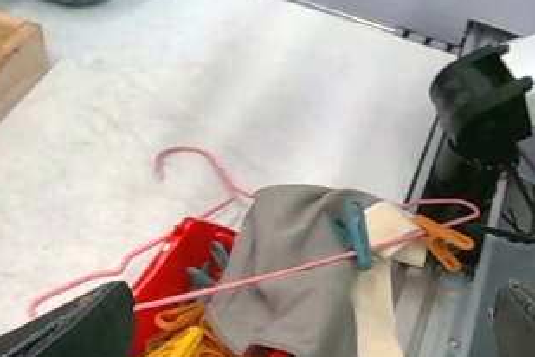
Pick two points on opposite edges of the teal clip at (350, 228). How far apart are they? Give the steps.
Actual size ≈ 5.4 cm
Endpoints: (345, 202), (357, 265)
Apparent size = √((357 - 345)² + (265 - 202)²) = 64 px
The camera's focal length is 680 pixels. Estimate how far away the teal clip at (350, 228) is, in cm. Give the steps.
Distance from the camera = focal length · actual size / apparent size = 680 · 5.4 / 64 = 57.4 cm
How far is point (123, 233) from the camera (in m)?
0.59
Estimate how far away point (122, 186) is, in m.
0.62
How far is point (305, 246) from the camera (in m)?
0.53
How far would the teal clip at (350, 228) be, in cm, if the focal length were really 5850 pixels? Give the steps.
Distance from the camera = focal length · actual size / apparent size = 5850 · 5.4 / 64 = 493.6 cm
